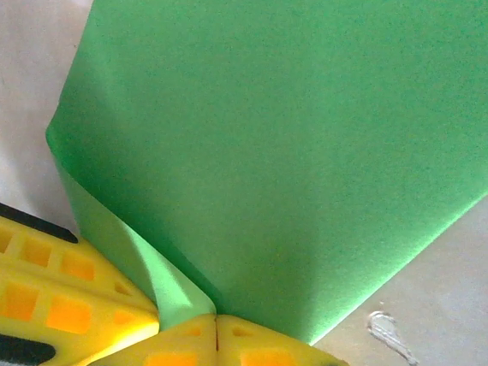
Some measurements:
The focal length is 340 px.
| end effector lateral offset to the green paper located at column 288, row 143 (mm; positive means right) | 15 |
